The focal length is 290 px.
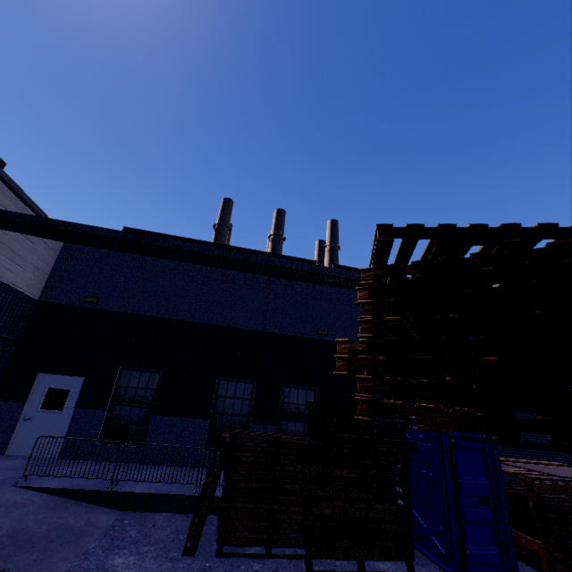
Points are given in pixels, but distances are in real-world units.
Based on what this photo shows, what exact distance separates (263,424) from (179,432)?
2.96 m

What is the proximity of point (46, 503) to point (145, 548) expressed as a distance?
2.72 meters

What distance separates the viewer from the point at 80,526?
18.4 ft

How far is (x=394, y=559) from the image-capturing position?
16.1 feet

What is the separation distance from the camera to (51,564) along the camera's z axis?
4398 mm

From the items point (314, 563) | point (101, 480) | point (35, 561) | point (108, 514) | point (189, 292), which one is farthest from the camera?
point (189, 292)

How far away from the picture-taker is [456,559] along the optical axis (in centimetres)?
532

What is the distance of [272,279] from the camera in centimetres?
1286

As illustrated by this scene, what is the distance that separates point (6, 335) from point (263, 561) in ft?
34.2

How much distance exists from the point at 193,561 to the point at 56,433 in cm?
748

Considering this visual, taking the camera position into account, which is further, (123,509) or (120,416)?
(120,416)

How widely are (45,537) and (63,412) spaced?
5734mm

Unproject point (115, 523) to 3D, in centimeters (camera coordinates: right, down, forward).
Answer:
(-360, 502, 605)

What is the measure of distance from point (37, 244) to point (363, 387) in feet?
40.5

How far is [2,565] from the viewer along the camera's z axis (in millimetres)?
4121

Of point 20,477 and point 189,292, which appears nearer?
point 20,477

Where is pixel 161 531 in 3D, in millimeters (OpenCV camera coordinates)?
(-2571, 5060, 5898)

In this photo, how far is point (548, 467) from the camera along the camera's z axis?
702 centimetres

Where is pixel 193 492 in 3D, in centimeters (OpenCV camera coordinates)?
(-233, 522, 721)

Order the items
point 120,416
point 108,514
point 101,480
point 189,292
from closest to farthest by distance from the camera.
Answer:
1. point 108,514
2. point 101,480
3. point 120,416
4. point 189,292

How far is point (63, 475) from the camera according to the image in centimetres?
687

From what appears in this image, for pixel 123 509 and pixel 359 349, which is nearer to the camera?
pixel 359 349

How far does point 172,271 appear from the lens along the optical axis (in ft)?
39.7
